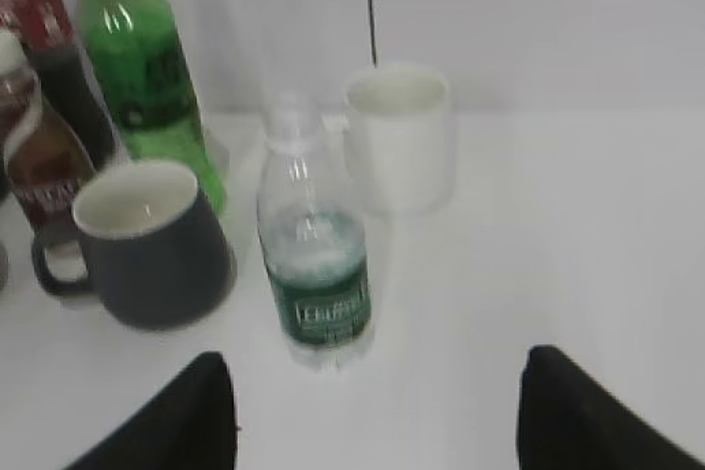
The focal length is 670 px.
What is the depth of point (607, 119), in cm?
57.0
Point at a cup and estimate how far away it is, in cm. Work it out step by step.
Location: (126, 211)
Edges: (50, 295), (214, 213)
Span in the image = √((214 − 50)² + (295 − 213)²) = 183 px
Actual span ≈ 11.9 cm
Distance = focal length × actual span / span in the image = 670 × 11.9 / 183 = 43.6 cm
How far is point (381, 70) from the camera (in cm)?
51.8
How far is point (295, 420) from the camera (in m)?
0.38
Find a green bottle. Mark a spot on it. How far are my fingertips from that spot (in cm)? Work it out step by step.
Where the fingertips would meet: pixel (379, 402), depth ≈ 12.1 cm
Green bottle: pixel (126, 17), depth ≈ 41.9 cm
Ahead = object depth − fingertip depth = 41.9 − 12.1 = 29.8 cm
Right of the fingertips ≈ -15.9 cm
Down from the fingertips ≈ -17.7 cm
Straight-line distance = √(ahead² + right² + down²) = √(29.8² + (-15.9)² + (-17.7)²) = 38.1 cm
